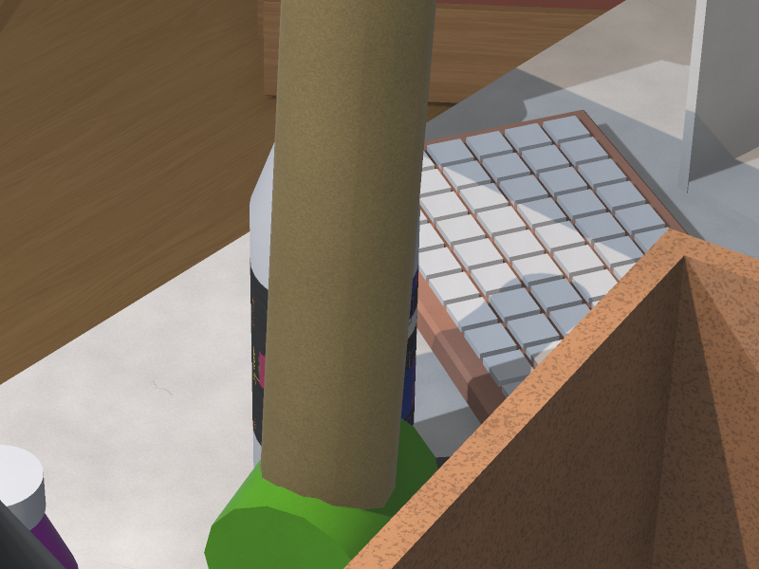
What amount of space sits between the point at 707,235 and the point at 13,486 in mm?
445

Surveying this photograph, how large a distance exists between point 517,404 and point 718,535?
0.133 metres

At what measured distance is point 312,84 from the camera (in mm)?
718

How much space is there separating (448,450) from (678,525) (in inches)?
8.86

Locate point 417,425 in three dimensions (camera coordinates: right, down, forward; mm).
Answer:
(15, 56, 1038)

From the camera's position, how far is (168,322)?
3.577 feet

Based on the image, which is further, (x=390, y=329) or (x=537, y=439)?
(x=390, y=329)

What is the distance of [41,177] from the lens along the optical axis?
2344 mm

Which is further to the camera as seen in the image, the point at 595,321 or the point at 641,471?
the point at 641,471

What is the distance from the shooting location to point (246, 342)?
108.0 cm

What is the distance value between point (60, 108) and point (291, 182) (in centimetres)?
172.3

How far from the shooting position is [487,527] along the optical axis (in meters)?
0.692

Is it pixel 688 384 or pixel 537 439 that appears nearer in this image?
pixel 537 439

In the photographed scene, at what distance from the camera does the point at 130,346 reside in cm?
107.7

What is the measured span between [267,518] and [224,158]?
158.3 centimetres

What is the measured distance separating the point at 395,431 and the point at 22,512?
0.116 meters

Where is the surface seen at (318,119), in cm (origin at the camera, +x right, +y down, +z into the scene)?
(-1.7, -4.6, 72.4)

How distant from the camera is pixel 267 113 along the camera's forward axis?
7.995 ft

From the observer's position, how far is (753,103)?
1.177 metres

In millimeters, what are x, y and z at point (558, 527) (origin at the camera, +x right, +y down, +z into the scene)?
(51, 69, 739)

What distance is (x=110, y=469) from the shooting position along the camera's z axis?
39.89 inches
